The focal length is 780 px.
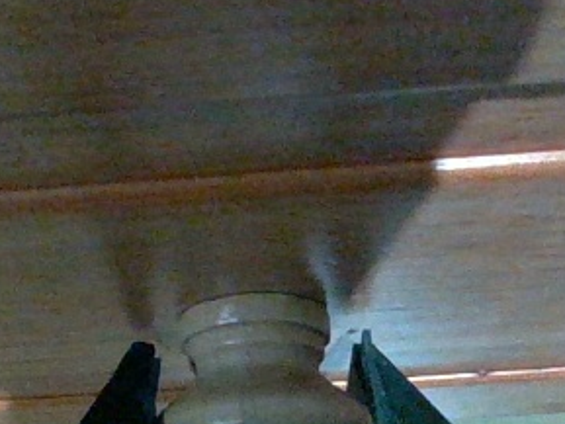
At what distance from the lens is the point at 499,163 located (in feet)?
0.237

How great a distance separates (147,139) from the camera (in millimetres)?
63

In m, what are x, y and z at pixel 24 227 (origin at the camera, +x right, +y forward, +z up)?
(-0.024, 0.071, -0.001)

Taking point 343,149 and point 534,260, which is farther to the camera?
point 534,260

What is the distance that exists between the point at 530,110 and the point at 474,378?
8.2 cm

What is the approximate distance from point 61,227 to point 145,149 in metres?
0.014

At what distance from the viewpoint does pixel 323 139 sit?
0.067 meters

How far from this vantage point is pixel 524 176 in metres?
0.073

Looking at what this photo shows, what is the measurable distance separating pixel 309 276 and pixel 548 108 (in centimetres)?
3.2

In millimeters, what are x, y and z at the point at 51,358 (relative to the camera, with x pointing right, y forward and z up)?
(-33, 109, -21)

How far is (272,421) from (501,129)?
1.43 inches

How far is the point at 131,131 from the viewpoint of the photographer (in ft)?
0.204

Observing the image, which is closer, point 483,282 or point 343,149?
point 343,149

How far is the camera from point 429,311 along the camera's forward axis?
0.102 metres

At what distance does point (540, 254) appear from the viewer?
0.089 metres

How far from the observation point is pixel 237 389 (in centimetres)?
8.2

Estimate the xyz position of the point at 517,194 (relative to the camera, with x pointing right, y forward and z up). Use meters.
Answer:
(0.022, 0.076, 0.002)

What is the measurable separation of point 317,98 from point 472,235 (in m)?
0.029

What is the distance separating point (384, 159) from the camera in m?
0.071
